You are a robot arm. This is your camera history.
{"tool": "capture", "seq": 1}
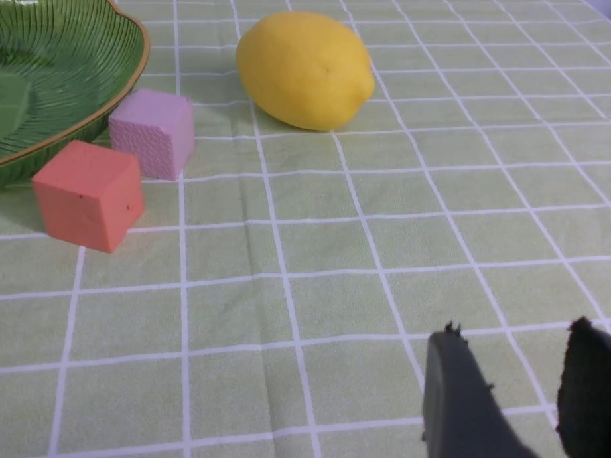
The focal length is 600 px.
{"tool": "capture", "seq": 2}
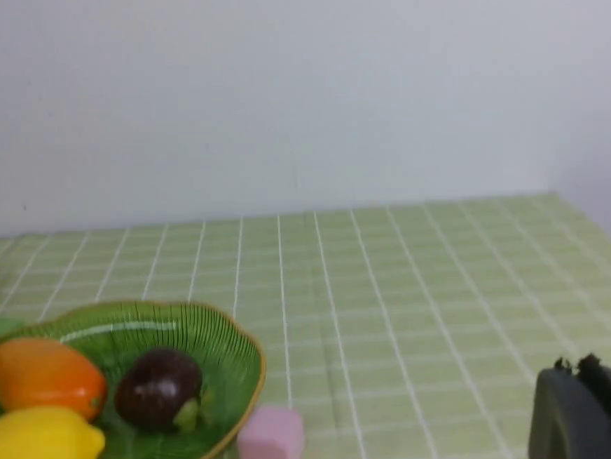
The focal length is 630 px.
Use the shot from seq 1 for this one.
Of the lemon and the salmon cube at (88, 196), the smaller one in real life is the salmon cube.
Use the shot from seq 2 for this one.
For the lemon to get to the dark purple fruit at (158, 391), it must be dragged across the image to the right.
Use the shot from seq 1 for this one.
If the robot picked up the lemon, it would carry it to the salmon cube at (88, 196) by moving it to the left in the frame.
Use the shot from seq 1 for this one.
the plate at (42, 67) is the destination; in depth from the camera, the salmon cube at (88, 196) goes farther
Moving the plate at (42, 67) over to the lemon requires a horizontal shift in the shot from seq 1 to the right.
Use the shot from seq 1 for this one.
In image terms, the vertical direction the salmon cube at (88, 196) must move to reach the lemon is up.
